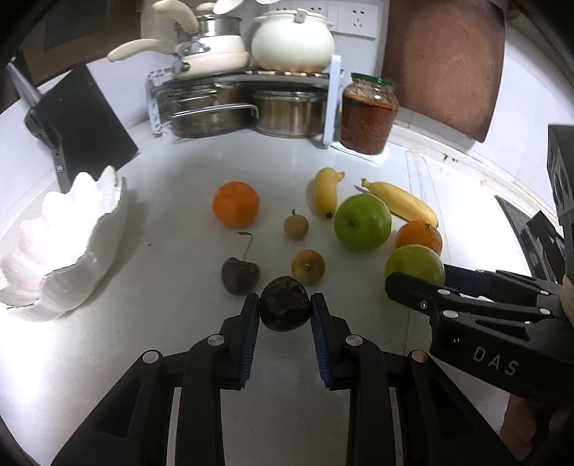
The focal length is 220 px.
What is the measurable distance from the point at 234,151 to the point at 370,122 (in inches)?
9.30

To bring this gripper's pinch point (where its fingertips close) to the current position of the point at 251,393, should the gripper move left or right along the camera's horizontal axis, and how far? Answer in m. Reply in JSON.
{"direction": "left", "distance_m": 0.020}

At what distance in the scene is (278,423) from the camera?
3.94 inches

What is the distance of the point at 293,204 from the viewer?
24.4cm

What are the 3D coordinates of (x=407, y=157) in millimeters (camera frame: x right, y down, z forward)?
(258, -180, 384)

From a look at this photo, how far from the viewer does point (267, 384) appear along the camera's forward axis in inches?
4.67

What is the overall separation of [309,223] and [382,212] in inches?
3.05

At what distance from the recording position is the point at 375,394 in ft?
0.159

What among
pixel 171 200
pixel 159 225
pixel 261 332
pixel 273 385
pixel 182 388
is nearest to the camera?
pixel 182 388

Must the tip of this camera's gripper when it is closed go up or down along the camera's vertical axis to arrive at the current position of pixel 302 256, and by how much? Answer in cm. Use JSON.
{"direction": "up", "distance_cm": 2.5}

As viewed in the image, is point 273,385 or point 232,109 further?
point 232,109

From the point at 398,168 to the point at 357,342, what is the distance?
0.358m

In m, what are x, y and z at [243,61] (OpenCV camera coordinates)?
(-0.084, -0.371, 0.328)

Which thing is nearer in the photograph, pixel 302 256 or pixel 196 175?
pixel 302 256

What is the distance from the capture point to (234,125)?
1.334 ft

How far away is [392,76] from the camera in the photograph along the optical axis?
31.7 centimetres

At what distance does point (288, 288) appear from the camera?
0.115 metres

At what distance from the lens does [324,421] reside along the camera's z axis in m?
0.101

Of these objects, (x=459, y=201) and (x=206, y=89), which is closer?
(x=459, y=201)

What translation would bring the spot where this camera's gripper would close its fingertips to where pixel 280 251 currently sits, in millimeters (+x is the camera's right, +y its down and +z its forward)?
(-4, -28, 65)

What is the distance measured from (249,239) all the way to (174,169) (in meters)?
0.205

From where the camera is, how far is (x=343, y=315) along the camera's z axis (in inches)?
6.08

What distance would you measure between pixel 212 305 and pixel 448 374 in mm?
195

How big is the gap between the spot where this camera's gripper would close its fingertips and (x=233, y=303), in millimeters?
48

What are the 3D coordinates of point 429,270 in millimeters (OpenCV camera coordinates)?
(98, 18, 125)

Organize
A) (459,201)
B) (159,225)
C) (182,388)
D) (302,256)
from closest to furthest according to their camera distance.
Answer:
1. (182,388)
2. (302,256)
3. (159,225)
4. (459,201)

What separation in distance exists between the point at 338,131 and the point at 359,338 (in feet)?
1.288
